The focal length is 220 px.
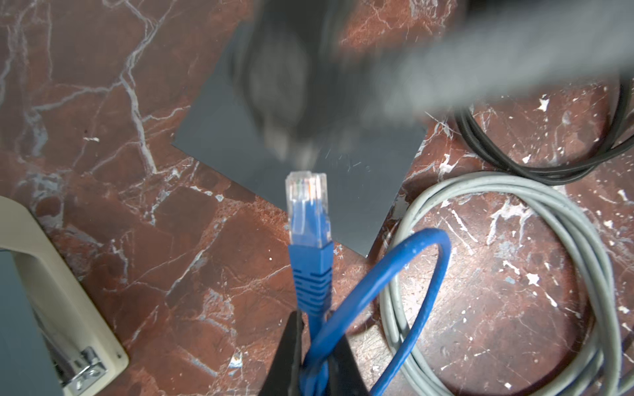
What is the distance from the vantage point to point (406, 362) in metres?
0.172

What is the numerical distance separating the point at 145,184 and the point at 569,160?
1.183ft

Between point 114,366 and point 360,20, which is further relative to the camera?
point 360,20

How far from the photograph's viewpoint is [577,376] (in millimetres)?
180

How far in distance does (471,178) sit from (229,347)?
22.5 cm

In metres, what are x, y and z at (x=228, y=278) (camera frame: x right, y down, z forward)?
(-0.069, 0.061, 0.177)

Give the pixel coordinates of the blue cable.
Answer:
(405, 260)

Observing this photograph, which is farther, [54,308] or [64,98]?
[64,98]

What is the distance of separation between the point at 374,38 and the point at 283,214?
0.163 m

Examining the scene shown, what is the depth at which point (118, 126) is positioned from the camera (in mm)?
181

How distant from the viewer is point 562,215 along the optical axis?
7.07 inches

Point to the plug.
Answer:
[306, 202]

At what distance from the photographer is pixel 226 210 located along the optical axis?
0.181m

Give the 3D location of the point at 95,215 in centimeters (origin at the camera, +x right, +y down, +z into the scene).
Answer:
(-17.5, 1.3, 17.6)

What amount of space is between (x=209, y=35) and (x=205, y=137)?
9.5 centimetres

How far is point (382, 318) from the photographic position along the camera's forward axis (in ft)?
0.553

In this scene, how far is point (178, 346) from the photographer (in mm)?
173

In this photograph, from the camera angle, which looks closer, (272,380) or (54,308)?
(272,380)

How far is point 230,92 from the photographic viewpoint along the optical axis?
0.161 meters
